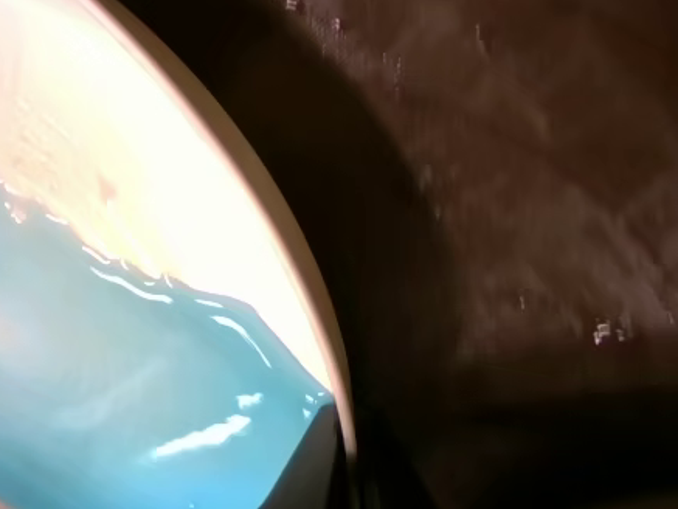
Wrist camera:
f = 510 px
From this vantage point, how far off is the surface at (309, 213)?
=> 8.7 centimetres
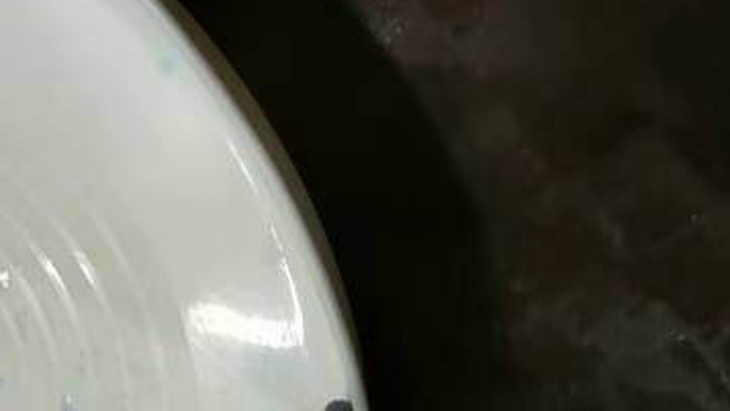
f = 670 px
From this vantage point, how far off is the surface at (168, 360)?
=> 10.5 centimetres
